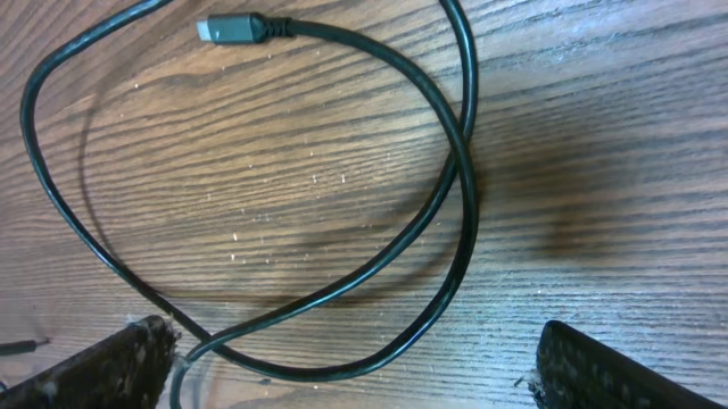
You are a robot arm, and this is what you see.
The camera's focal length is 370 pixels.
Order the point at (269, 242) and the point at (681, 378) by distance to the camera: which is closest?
The point at (681, 378)
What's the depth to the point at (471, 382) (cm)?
14.2 cm
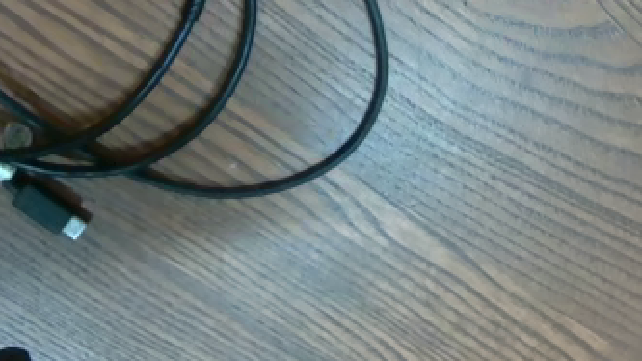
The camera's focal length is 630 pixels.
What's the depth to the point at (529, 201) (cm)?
28.0 cm
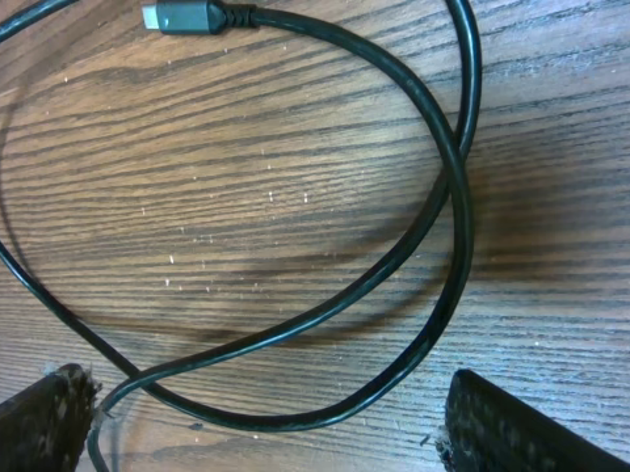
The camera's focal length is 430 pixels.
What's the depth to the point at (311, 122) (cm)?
13.5 cm
